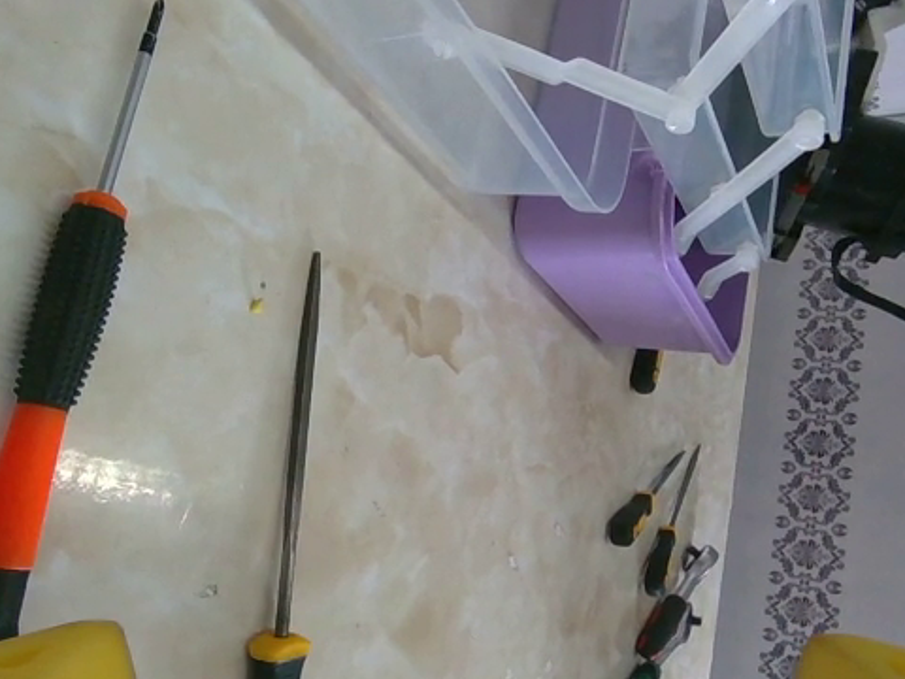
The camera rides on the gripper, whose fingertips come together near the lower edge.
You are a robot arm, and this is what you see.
You're trying to reach the orange-handled screwdriver seen at [48, 389]. Move left or right?
left
How much does the wrist need to advance for the fingertips to be even with the orange-handled screwdriver seen at [48, 389]?
approximately 6.2 cm
Quick one: in the hand's frame, is the orange-handled screwdriver seen at [48, 389] up or down from the tool line, and how far?
up: 0.9 cm
